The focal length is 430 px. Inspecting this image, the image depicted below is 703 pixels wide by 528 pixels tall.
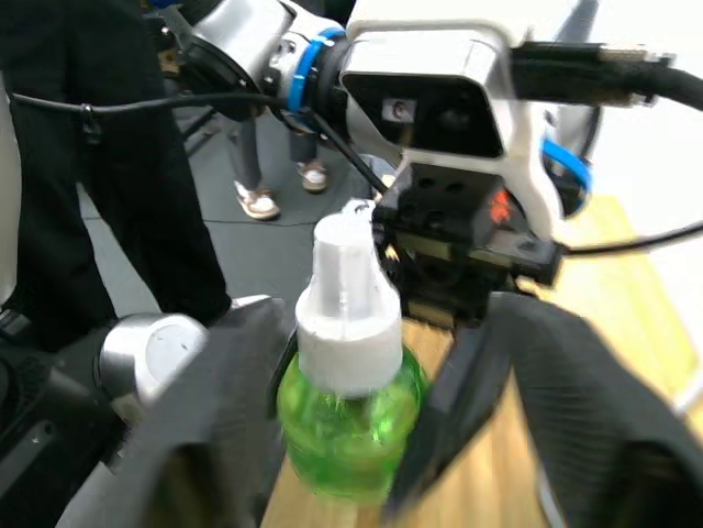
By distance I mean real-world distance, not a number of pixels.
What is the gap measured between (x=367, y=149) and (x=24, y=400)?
10.09 inches

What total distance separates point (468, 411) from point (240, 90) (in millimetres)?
231

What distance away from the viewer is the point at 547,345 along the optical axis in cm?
7.8

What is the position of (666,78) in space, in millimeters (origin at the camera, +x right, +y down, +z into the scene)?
(68, -41, 91)

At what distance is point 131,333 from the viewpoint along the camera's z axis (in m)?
0.330

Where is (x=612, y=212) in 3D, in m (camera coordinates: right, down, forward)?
(0.304, -0.064, 0.490)

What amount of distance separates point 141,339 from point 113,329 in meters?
0.031

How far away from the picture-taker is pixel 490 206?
0.434ft

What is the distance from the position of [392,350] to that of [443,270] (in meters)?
0.058

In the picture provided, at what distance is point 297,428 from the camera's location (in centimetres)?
10.4

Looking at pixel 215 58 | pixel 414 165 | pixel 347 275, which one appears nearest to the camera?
pixel 347 275

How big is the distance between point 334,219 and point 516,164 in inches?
2.98

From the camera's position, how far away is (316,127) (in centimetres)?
26.1

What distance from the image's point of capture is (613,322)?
1.175 feet

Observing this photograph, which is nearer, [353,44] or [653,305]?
[353,44]

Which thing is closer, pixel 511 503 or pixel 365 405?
pixel 365 405

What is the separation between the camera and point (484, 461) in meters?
0.273

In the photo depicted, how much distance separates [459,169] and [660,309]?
0.334 metres

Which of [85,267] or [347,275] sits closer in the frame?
[347,275]

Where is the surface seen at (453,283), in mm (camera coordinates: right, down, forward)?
(36, 6, 149)

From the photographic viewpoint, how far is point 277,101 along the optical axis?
25.8 cm

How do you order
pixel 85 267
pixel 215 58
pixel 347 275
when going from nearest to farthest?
pixel 347 275
pixel 215 58
pixel 85 267

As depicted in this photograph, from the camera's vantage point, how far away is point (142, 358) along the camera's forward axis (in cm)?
32.4
